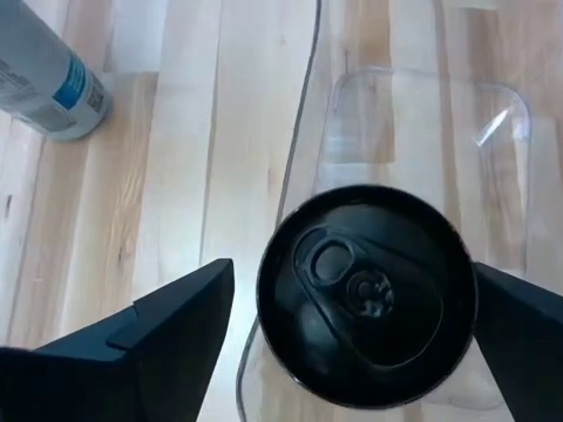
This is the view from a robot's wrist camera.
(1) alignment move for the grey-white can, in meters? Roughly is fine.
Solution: left by 0.17; up by 0.07
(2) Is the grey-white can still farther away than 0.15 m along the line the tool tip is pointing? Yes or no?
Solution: no
